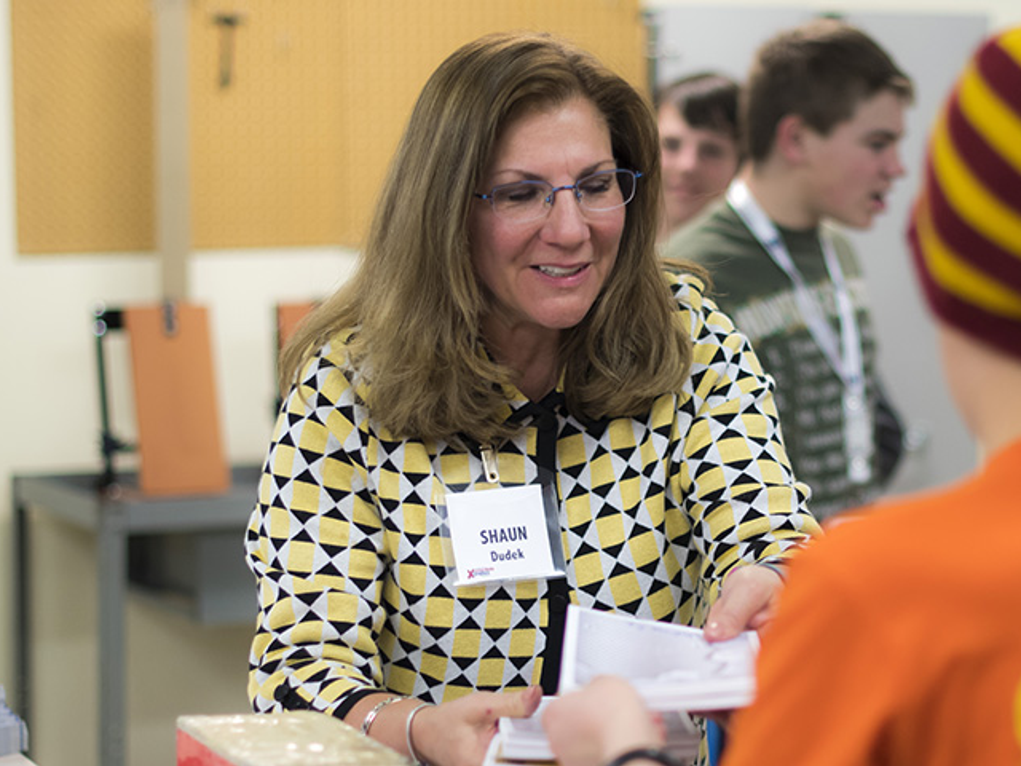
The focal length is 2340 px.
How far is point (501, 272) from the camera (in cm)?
208.3
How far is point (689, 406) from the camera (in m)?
2.13
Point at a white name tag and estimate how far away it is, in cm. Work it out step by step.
Pixel: (500, 535)
Endpoints: (449, 516), (560, 570)
Apparent size = √((560 − 449)² + (570 − 516)²) = 123 px
True size ≈ 10.6 cm
Distance from the camera = focal length × true size ÷ apparent size = 2340 × 10.6 ÷ 123 = 201.7 cm
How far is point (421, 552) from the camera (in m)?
2.02
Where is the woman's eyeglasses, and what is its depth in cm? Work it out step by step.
Pixel: (544, 193)
Endpoints: (476, 198), (637, 185)
Apparent size = √((637 − 476)² + (198 − 185)²) = 162 px
True size ≈ 14.4 cm
Distance from the camera = focal length × true size ÷ apparent size = 2340 × 14.4 ÷ 162 = 208.0 cm
